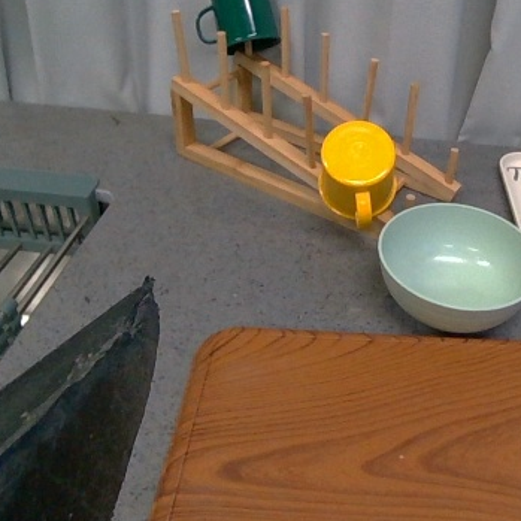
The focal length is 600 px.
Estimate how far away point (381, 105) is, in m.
0.751
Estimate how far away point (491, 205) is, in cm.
66.2
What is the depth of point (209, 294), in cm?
51.8
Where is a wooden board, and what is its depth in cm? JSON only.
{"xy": [315, 438], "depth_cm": 39.6}
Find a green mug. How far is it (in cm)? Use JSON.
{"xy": [239, 5], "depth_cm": 67.3}
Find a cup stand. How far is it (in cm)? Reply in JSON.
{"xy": [296, 153], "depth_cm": 62.3}
